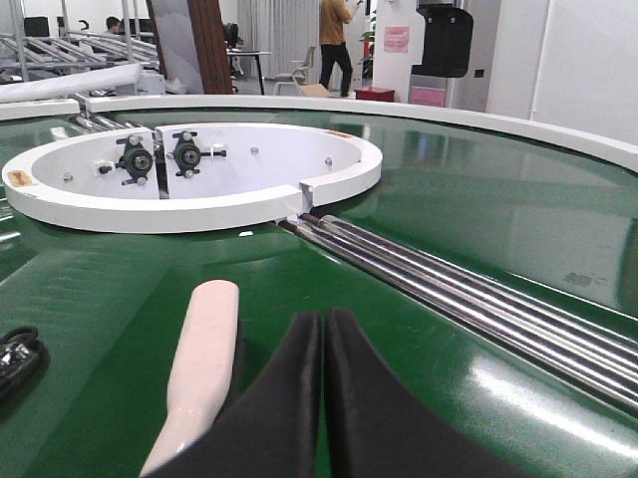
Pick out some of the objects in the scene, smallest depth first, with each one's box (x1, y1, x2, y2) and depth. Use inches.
- black metal part: [0, 327, 45, 400], 14.7 in
- metal rod: [292, 222, 638, 416], 15.4 in
- black metal part: [116, 139, 154, 185], 40.4 in
- black metal part: [173, 131, 202, 177], 43.6 in

